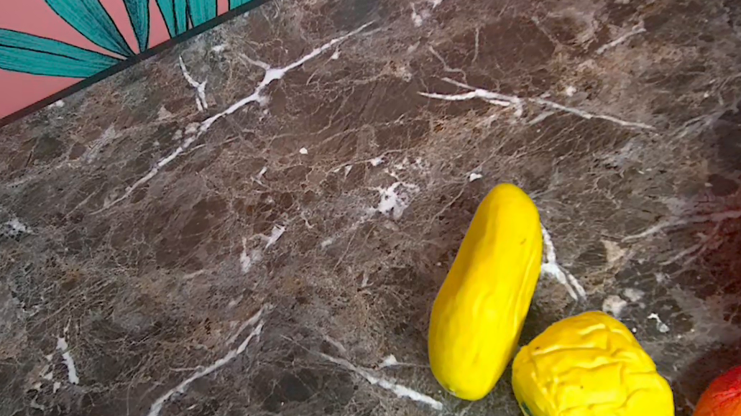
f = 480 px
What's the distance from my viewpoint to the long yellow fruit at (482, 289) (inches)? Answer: 10.6
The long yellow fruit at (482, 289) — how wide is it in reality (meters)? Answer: 0.049
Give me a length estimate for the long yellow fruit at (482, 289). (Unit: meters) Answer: 0.119
